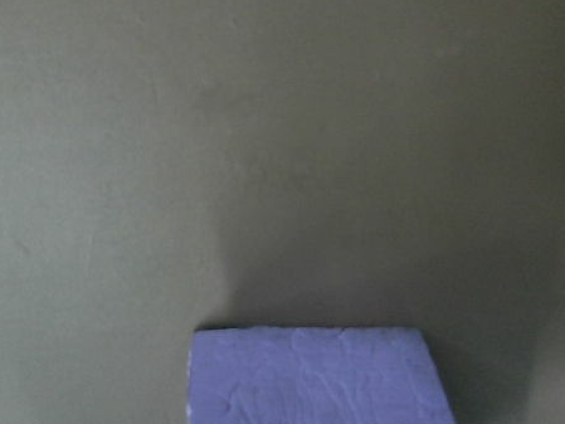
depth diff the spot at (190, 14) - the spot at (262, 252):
-2.3 centimeters
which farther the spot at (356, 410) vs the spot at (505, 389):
the spot at (505, 389)
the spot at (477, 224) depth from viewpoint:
14.6 centimeters
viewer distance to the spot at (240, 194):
14.2 centimeters
